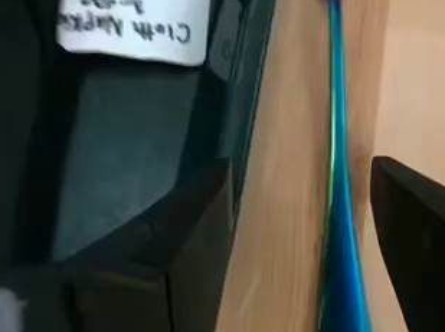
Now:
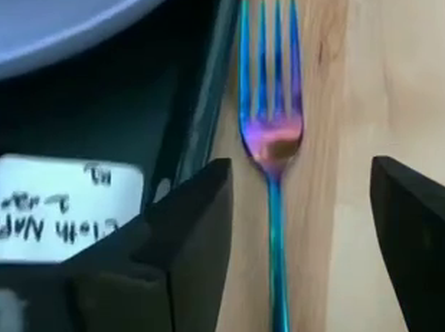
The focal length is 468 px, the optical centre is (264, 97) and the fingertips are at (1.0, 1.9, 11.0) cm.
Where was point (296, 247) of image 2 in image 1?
[353, 58]
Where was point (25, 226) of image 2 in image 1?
[105, 22]
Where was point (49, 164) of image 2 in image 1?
out of view
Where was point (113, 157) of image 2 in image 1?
out of view
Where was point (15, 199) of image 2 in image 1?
out of view
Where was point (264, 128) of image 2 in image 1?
out of view
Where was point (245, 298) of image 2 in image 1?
[308, 105]
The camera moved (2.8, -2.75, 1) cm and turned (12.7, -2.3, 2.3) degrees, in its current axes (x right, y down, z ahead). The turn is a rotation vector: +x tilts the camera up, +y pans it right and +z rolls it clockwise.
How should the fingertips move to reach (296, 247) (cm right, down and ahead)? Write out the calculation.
Match in image 1: (353, 58)
Lens distortion: small
With the camera's turn undone = (353, 58) rotated by (-12.7, 2.3, -2.3) degrees = (374, 158)
Shift in y = 158 - 247 = -89 px
Pixels from centre = 158 - 97 = 61 px
Depth = (focal length * move down - pixels from centre * move ahead) / shift = (468 * (-2.75) - 61 * 1) / (-89) = (-1287 - 61) / (-89) = -1348 / (-89) = 15.1 cm
Right of the camera = (x - centre x) * depth / focal length = (296 - 264) * 15.1 / 468 = 1.0 cm
Down from the camera = (y - centre y) * depth / focal length = (247 - 97) * 15.1 / 468 = 4.8 cm
From the fingertips = (right, down, depth) - fingertips = (1.0, 4.8, 15.1) - (1.0, 1.9, 11.0) = (0.0, 2.9, 4.1) cm
Between the fingers? no
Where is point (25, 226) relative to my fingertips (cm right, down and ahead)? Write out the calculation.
Match in image 1: (105, 22)
Lens distortion: small
With the camera's turn undone = (105, 22) rotated by (-12.7, 2.3, -2.3) degrees = (126, 133)
Shift in x = 126 - 25 = 101 px
Pixels from centre = 126 - 264 = -138 px
Depth = (focal length * move right - pixels from centre * move ahead) / shift = (468 * 2.8 - (-138) * 1) / 101 = (1310.4 - (-138)) / 101 = 1448.4 / 101 = 14.3 cm
Right of the camera = (x - centre x) * depth / focal length = (25 - 264) * 14.3 / 468 = -7.3 cm
Down from the camera = (y - centre y) * depth / focal length = (226 - 97) * 14.3 / 468 = 3.9 cm
From the fingertips = (right, down, depth) - fingertips = (-7.3, 3.9, 14.3) - (1.0, 1.9, 11.0) = (-8.3, 2.0, 3.3) cm
Between the fingers? no
